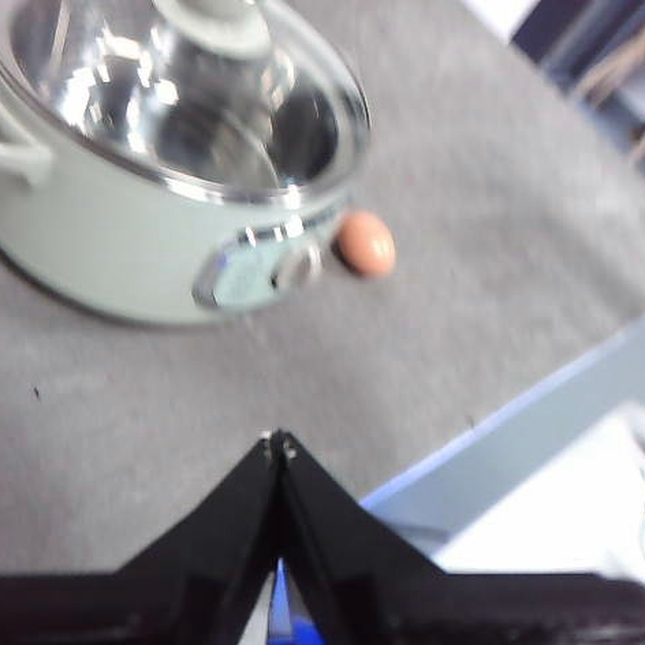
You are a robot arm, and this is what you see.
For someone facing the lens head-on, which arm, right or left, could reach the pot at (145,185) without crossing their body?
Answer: right
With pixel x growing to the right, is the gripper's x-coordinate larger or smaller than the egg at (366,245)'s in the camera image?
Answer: smaller
